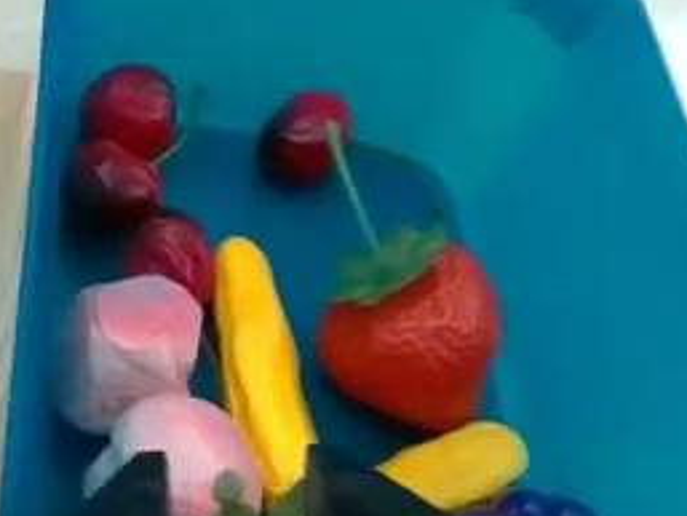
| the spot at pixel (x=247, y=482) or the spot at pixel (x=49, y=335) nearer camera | spot at pixel (x=247, y=482) |
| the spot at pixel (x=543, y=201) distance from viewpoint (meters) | 0.222 |
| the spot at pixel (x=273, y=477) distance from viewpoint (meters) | 0.167 |
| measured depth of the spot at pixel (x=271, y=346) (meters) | 0.186 |
